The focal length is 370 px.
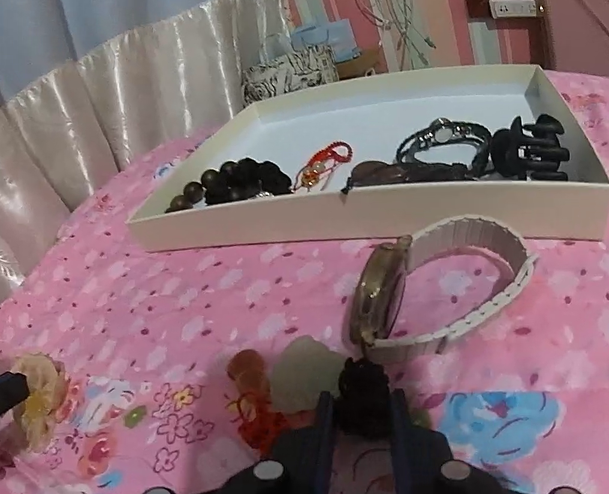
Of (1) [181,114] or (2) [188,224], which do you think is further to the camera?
(1) [181,114]

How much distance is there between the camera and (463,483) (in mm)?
59

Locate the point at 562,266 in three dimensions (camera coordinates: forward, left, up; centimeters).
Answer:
(14.0, -11.7, -0.5)

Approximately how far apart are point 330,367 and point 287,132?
305 mm

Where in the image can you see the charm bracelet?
(261, 424)

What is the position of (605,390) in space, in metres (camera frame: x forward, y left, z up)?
(0.090, -0.104, -0.047)

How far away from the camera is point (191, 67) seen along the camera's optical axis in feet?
2.255

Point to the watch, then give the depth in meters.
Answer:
(418, 294), 0.159 meters

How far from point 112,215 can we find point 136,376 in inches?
10.04

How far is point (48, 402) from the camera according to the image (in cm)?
18.6

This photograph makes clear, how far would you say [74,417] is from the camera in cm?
17.6

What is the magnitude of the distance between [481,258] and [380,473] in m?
0.110

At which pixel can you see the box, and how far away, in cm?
[370, 211], 18.7 cm

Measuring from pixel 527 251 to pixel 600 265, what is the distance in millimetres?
48

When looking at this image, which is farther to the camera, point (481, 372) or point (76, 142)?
point (76, 142)

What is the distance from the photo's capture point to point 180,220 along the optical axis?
0.248 meters

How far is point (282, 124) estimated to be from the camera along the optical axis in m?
0.420

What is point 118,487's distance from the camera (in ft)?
0.422

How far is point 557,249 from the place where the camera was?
149mm

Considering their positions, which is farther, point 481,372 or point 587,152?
point 587,152
